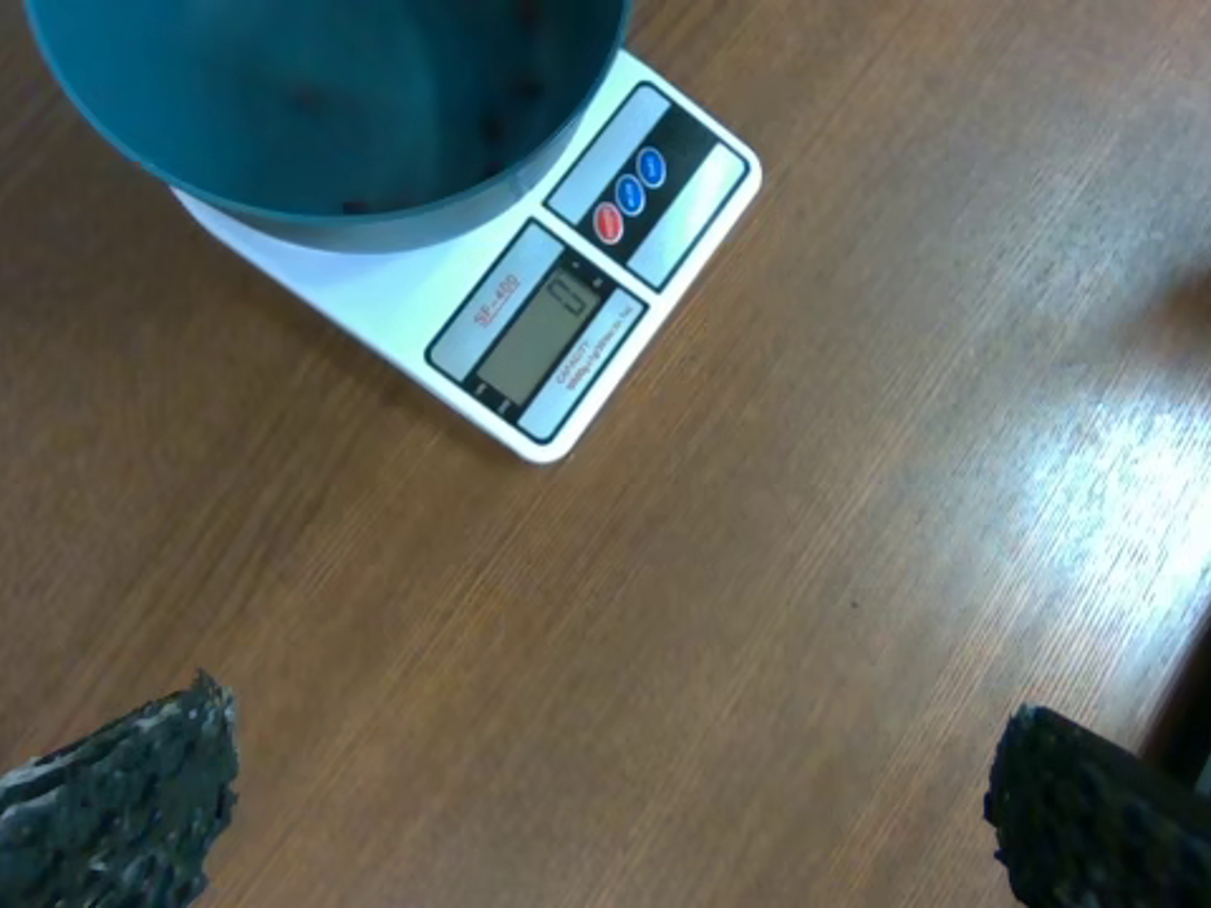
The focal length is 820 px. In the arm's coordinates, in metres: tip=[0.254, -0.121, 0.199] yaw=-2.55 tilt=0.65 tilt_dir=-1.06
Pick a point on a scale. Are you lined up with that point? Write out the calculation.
Scale: at (515, 314)
Going straight down, the gripper lands at: (586, 654)
Gap right in the image ≈ -0.028 m
Gap up in the image ≈ 0.123 m
Image right, in the arm's axes = (cos(yaw), sin(yaw)) = (cos(-2.55), sin(-2.55)) = (-0.830, -0.558)
Image up, in the arm's axes = (-sin(yaw), cos(yaw)) = (0.558, -0.830)
Move = gap right × image right + gap up × image up = -0.028 × (-0.830, -0.558) + 0.123 × (0.558, -0.830) = (0.092, -0.086) m
New position = tip + move = (0.254, -0.121) + (0.092, -0.086) = (0.346, -0.207) m
Length of the move = √(0.092² + (-0.086)²) = 0.126 m
Lined up (within 0.02 m)? 0.126 ≥ 0.02, so no
